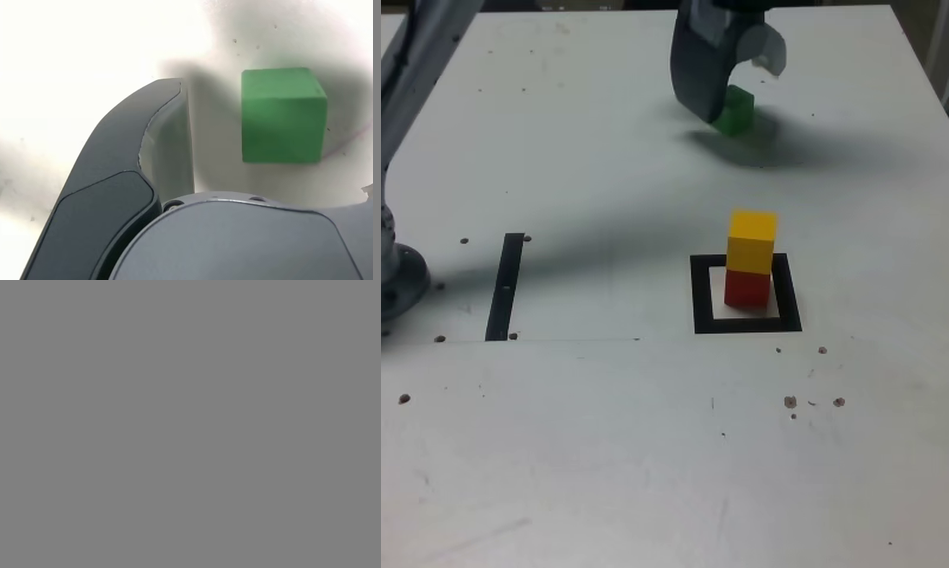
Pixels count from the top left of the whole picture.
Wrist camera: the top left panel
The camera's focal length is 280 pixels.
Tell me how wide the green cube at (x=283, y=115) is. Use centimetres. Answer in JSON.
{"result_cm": 4.0}
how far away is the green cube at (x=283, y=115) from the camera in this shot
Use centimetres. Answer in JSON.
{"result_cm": 13.8}
